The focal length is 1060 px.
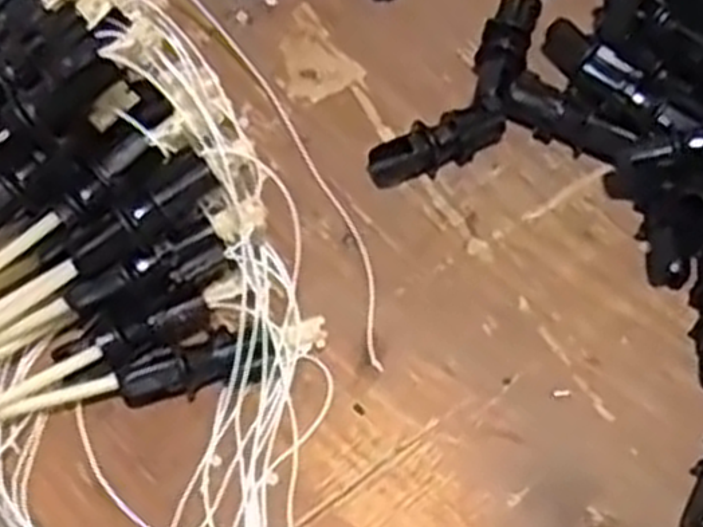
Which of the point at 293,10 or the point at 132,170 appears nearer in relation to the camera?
the point at 132,170

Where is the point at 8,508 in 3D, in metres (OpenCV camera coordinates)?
(-0.138, 0.099, 0.430)

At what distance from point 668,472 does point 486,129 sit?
181 mm

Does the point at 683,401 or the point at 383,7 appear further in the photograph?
the point at 383,7

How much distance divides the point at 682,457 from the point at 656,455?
0.036ft

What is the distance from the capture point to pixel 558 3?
0.562 m

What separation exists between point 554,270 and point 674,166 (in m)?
0.070

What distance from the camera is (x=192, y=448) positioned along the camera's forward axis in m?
0.445

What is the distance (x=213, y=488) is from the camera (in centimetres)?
43.6

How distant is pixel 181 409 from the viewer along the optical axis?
1.491 ft

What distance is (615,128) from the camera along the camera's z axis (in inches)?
19.59

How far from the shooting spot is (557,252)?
493mm

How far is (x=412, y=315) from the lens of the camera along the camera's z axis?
18.83 inches

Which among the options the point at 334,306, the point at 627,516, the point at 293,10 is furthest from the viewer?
the point at 293,10

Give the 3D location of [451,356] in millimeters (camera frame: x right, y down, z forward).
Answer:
(44, 41, 470)

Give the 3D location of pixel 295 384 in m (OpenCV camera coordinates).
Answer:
(-0.024, 0.052, 0.455)

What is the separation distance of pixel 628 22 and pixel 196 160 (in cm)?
23.3

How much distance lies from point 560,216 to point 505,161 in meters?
0.039

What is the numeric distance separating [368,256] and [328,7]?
0.145 metres

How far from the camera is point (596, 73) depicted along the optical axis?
0.496 metres

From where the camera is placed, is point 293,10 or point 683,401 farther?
point 293,10

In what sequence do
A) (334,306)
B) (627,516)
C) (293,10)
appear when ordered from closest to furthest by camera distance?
(627,516) → (334,306) → (293,10)

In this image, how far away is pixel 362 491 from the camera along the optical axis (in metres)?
0.439
